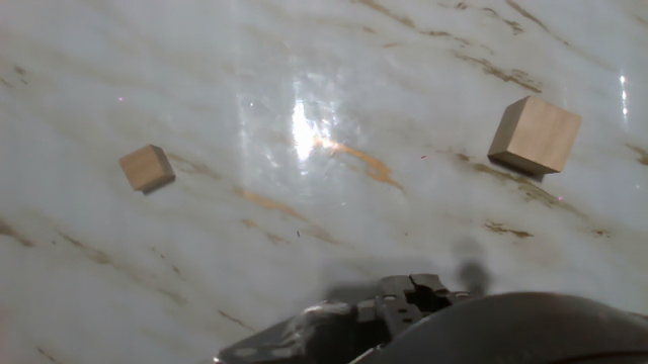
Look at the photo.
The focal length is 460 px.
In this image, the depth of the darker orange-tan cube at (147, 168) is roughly 39.1 centimeters.
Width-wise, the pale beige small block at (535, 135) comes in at 6.2 centimeters.
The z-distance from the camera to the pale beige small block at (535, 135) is 38.1 centimeters.
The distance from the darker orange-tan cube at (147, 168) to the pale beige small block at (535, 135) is 32.6 centimeters.
